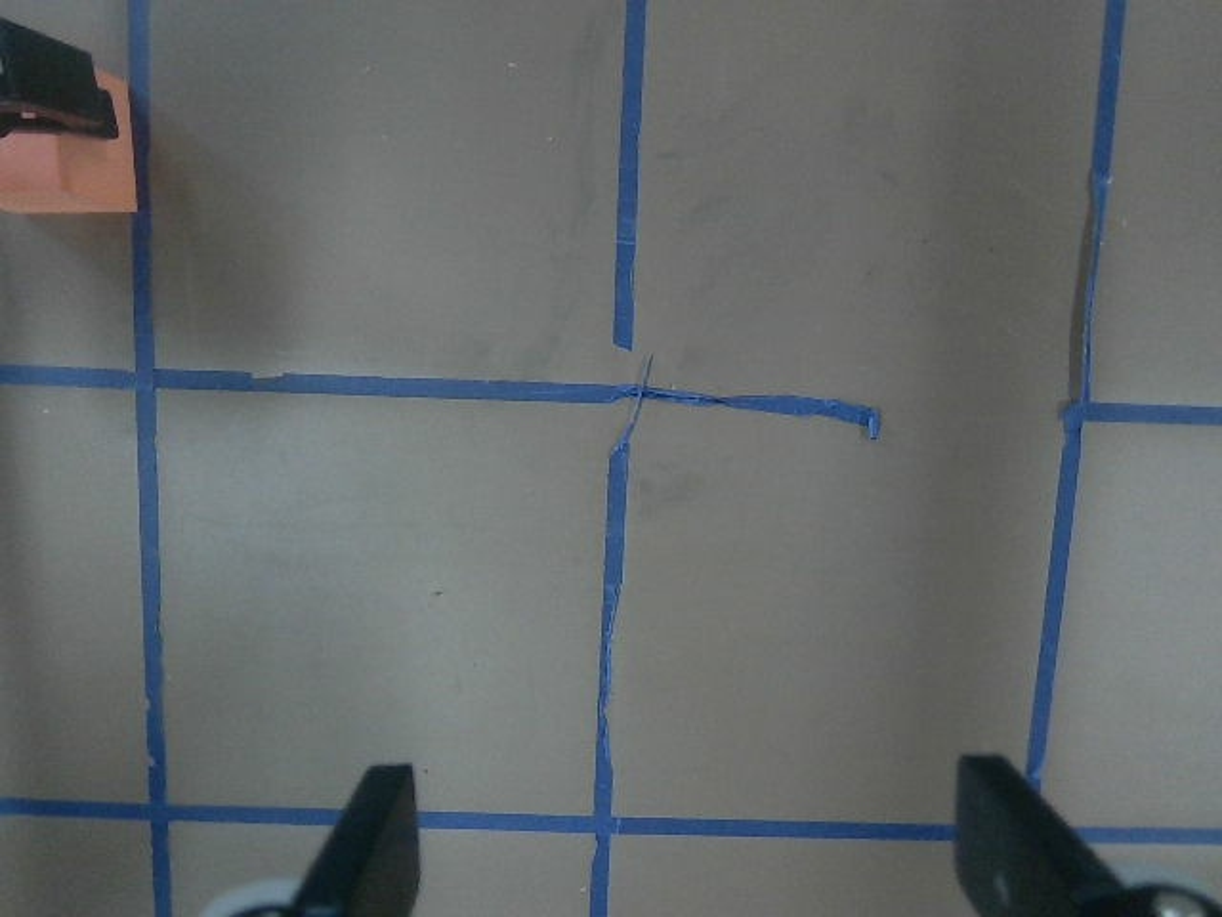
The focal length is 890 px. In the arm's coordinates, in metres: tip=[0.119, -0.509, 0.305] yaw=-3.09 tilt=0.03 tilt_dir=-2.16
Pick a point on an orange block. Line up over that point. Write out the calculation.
Orange block: at (52, 172)
Where the gripper would land: (631, 526)
Offset right in the picture: about -0.251 m
Offset up in the picture: about 0.171 m
Picture right, in the arm's axes = (cos(yaw), sin(yaw)) = (cos(-3.09), sin(-3.09)) = (-0.999, -0.052)
Picture up, in the arm's axes = (-sin(yaw), cos(yaw)) = (0.052, -0.999)
Move = offset right * picture right + offset up * picture up = -0.251 * (-0.999, -0.052) + 0.171 * (0.052, -0.999) = (0.260, -0.158) m
New position = tip + move = (0.119, -0.509) + (0.260, -0.158) = (0.379, -0.667) m
Length of the move = sqrt(0.260^2 + (-0.158)^2) = 0.304 m
Lined up already (within 0.02 m)? 0.304 >= 0.02, so no
